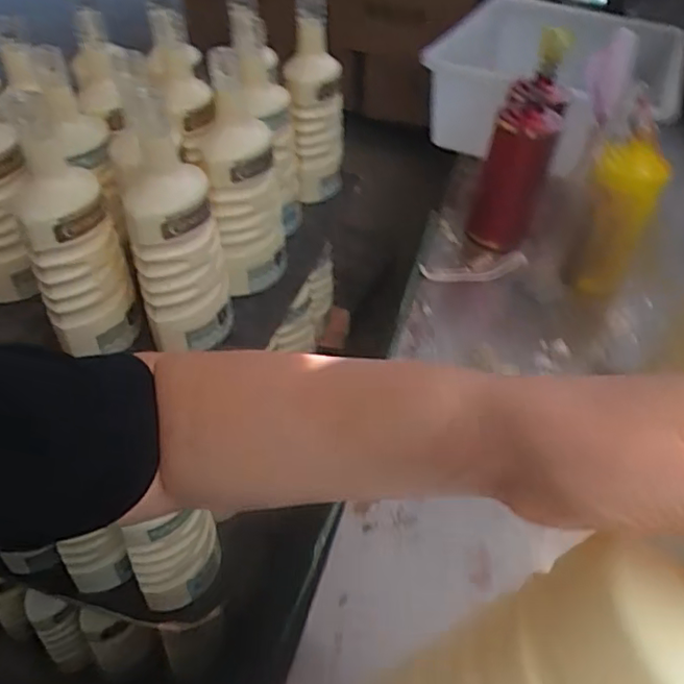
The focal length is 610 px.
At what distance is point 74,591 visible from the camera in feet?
2.327

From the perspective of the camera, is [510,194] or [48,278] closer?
[48,278]

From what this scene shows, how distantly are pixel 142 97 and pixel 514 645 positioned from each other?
45.4 cm

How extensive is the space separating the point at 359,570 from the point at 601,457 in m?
0.321

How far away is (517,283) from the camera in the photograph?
0.783 m

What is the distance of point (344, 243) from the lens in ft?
5.582

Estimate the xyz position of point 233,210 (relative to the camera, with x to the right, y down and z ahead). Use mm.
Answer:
(-109, -132, 614)

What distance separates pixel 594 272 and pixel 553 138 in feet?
0.732

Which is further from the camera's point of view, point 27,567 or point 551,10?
point 551,10

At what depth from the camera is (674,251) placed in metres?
0.924

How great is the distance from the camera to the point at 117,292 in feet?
1.957

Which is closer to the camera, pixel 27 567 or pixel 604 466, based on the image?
pixel 604 466

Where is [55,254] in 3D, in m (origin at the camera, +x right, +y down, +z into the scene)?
(-0.243, -0.074, 0.520)

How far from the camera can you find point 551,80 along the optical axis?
2.575ft

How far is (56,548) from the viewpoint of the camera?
677 millimetres

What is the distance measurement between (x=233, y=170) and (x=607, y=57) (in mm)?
413

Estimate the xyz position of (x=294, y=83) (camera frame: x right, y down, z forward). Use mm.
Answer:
(-55, -301, 715)

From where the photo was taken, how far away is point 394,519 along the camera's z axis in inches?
20.94

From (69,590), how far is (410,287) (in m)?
0.548

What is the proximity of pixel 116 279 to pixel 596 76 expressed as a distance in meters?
0.559

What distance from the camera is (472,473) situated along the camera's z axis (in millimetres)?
257

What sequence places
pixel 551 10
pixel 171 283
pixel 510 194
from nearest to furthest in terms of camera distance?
pixel 171 283 → pixel 510 194 → pixel 551 10

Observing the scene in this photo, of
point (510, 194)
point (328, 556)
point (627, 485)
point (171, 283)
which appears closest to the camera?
point (627, 485)
